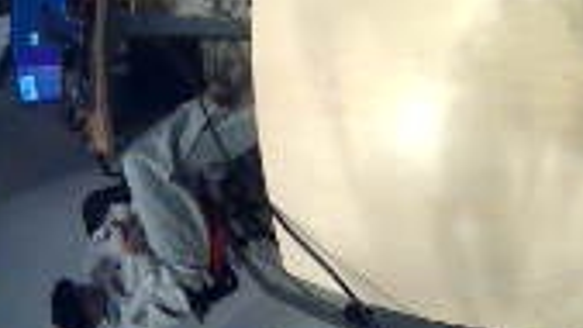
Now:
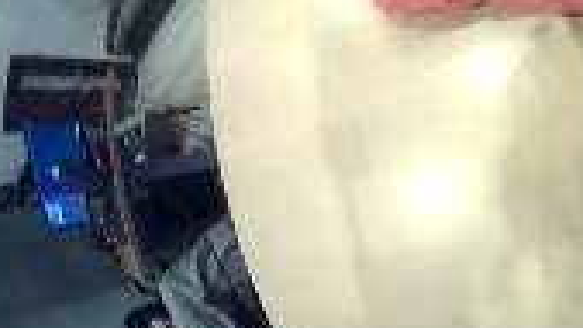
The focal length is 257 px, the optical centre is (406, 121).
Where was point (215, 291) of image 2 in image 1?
[185, 168]
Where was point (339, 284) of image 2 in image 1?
[420, 101]
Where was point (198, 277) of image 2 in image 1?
[168, 149]
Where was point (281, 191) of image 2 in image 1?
out of view
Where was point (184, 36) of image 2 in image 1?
out of view
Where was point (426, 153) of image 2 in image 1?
out of view
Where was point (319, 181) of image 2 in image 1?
out of view
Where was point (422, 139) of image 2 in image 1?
out of view
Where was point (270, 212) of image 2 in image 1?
out of view
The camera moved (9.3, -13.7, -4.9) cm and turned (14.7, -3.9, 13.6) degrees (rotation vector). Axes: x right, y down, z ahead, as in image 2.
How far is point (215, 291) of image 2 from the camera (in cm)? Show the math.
In image 1: (185, 168)
Lens distortion: too large to triangulate
Depth ≈ 68.4 cm
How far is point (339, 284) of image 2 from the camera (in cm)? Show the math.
In image 1: (420, 101)
Lens distortion: too large to triangulate
Depth ≈ 23.1 cm
